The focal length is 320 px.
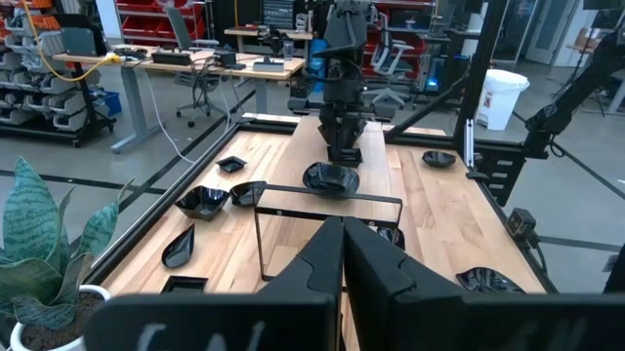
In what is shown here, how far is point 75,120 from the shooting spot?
8.641 feet

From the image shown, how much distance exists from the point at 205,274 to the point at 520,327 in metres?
0.546

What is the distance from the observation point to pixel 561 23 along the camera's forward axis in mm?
4804

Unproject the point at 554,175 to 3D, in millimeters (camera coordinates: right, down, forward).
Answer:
(2082, -32, 2727)

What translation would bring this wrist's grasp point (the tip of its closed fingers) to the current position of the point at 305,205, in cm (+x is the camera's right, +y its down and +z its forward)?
(-2.4, 1.8, 33.7)

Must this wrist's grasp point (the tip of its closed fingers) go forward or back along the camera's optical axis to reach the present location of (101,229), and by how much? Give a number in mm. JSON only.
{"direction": "forward", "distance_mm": 248}

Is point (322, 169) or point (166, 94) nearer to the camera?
point (322, 169)

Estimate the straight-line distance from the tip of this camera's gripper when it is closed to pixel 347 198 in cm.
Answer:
33.8

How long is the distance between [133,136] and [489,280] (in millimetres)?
3024

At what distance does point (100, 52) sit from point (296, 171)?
8.412 ft

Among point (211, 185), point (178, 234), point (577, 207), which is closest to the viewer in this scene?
point (178, 234)

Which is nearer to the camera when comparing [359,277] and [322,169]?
[359,277]

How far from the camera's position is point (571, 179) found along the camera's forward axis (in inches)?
104.60

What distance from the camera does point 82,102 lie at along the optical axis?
2666 mm

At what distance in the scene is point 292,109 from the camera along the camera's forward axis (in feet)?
1.815

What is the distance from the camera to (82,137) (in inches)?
107.20

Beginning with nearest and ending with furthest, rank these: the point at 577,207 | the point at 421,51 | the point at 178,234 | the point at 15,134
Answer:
the point at 178,234, the point at 577,207, the point at 15,134, the point at 421,51

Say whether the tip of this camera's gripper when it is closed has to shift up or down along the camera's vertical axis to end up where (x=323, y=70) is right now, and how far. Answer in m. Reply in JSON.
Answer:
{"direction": "up", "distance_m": 0.185}

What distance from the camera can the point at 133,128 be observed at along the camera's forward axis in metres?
3.031

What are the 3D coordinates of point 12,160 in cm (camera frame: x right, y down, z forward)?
(-236.1, -14.3, 244.1)

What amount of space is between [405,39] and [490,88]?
43.70 inches

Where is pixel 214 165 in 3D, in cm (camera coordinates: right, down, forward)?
(-27.0, -3.6, 84.7)

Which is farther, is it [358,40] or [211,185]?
[211,185]

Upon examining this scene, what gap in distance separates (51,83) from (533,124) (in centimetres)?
316.0

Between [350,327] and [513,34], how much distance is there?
233.77 inches

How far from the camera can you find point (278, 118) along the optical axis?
3.783 feet

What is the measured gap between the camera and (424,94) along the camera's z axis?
3769 mm
